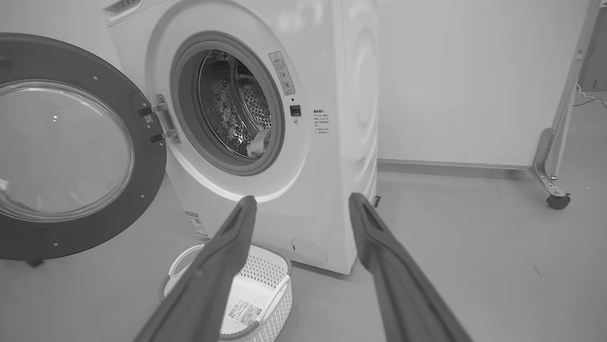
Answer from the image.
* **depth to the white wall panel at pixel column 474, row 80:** 84.9 cm
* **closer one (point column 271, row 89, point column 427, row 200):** point column 271, row 89
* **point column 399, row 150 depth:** 106.5 cm
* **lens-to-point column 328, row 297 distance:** 61.1 cm
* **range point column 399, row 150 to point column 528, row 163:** 49.4 cm
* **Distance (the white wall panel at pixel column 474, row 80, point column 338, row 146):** 74.6 cm
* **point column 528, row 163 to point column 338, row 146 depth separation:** 45.3 cm
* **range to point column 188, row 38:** 49.1 cm
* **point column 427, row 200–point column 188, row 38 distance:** 94.2 cm
